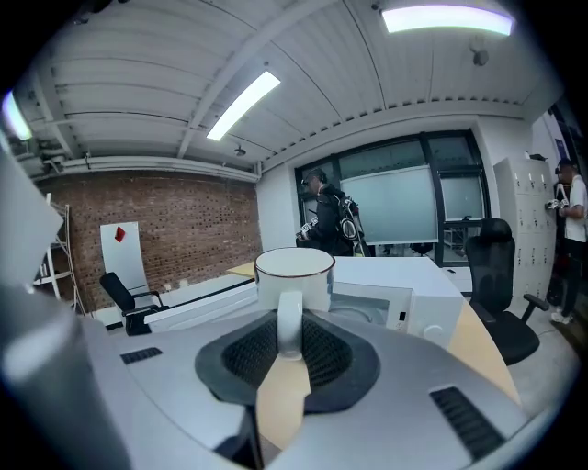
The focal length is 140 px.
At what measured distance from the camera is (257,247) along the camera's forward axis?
3.45m

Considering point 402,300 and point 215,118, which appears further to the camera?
point 215,118

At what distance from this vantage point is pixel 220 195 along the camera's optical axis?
270.5cm

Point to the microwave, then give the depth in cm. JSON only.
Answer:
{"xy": [405, 298], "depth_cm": 21.6}

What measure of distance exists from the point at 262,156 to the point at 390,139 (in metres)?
2.59

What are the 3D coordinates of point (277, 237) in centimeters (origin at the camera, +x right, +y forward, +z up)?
(-30.9, 321.3, 5.1)

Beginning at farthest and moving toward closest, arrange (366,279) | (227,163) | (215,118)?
(227,163) > (215,118) > (366,279)

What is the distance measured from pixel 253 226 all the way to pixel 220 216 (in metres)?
0.87

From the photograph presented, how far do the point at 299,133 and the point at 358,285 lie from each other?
8.990ft

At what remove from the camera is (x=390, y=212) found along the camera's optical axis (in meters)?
2.06

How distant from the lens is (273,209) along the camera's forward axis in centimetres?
318.0

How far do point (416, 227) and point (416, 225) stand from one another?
0.03m

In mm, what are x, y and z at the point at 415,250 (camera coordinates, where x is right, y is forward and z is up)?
(2114, 1895, -180)

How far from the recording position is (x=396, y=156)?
6.203 ft

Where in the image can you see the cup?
(294, 271)

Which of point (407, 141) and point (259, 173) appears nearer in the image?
point (407, 141)

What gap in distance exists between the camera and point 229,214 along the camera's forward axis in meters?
2.87

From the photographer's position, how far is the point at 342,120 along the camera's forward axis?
1.81m

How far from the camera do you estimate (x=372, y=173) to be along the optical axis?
2.20 m
